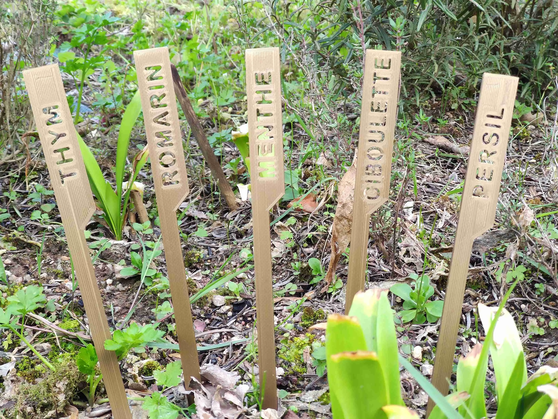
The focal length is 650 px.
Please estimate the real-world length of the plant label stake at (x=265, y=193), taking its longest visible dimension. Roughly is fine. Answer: around 19 cm
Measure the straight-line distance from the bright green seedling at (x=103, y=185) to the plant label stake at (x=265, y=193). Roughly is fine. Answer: About 21 cm apart.
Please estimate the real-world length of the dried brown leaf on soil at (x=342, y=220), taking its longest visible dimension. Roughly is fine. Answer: Roughly 10 cm at its longest.
